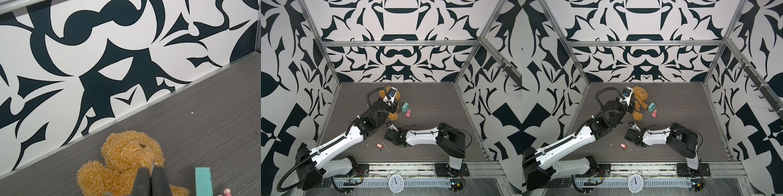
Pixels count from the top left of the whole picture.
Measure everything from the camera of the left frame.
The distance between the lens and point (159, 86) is 27 in.
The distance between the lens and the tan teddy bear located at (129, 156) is 16 in.
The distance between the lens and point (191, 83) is 28 in.
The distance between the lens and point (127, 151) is 16 in.
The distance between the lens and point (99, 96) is 25 in.
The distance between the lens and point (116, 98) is 26 in.
